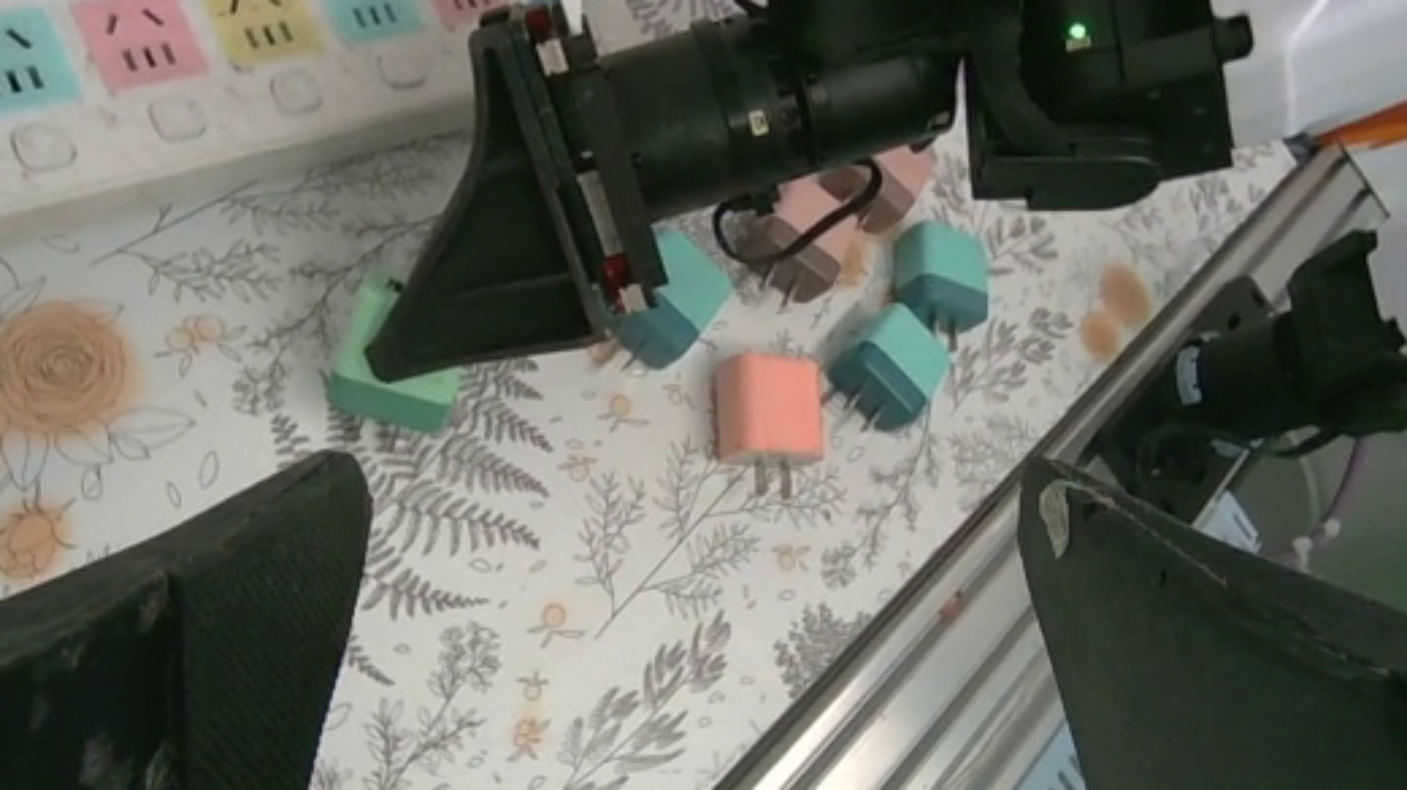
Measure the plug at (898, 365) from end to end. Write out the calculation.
Physical span: about 5.1 cm
Edge pixels: (856, 408), (933, 331)
Apparent span = sqrt((933 - 856)^2 + (408 - 331)^2) = 109 px
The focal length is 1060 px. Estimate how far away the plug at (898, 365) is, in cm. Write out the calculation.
Distance = focal length * physical span / apparent span = 1060 * 5.1 / 109 = 49.6 cm
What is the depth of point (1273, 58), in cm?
28.8
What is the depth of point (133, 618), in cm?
8.9
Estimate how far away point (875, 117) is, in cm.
32.4
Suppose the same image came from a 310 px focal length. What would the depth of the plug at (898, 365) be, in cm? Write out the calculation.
Distance = focal length * physical span / apparent span = 310 * 5.1 / 109 = 14.5 cm
